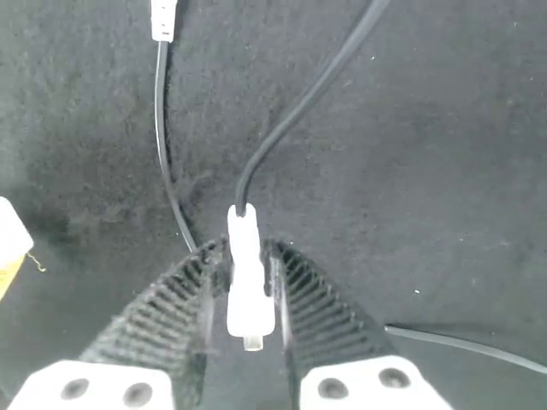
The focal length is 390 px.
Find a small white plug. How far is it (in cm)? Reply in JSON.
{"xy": [164, 25], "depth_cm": 18.6}
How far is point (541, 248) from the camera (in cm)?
20.8
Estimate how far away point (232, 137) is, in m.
0.20
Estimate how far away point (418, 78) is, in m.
0.19
